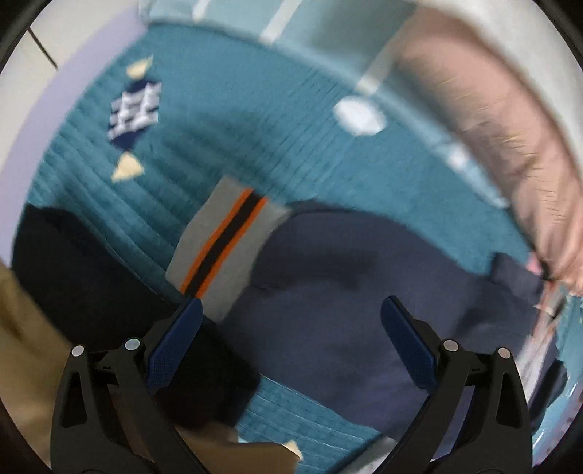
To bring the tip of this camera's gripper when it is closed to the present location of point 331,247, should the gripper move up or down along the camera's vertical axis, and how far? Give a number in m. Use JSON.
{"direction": "up", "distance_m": 0.028}

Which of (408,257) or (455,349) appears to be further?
(408,257)

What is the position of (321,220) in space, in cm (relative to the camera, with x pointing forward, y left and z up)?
(13.7, -1.8, 0.9)

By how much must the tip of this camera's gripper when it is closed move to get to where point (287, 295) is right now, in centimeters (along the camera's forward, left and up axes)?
(0.1, 0.2, -0.1)

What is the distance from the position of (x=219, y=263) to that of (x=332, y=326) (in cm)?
8.1

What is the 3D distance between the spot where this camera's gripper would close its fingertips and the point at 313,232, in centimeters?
4.0

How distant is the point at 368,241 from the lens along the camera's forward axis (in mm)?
137

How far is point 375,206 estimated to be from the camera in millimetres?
140

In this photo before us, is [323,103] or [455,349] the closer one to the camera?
[455,349]

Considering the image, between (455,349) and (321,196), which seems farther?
(321,196)

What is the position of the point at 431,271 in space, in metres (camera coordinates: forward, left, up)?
(0.137, -0.101, -0.025)

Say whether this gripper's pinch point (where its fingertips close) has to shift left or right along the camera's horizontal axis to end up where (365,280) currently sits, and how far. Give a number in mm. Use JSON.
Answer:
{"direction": "right", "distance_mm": 47}

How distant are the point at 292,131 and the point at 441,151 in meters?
0.12

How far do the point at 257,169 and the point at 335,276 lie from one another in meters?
0.09

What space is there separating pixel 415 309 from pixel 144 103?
0.28 meters

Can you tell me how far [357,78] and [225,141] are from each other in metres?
0.12

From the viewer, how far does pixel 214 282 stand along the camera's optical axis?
0.13 m

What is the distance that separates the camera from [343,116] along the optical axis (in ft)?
0.48

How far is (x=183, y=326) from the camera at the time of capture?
0.09 m

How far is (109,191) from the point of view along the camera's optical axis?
0.14 m

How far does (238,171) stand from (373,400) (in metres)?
0.19

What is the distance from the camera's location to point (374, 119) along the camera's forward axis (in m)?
0.15

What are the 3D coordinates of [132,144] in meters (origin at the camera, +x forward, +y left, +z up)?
(0.143, 0.135, 0.077)

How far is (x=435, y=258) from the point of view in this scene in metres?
0.14

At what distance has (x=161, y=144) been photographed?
14.3cm
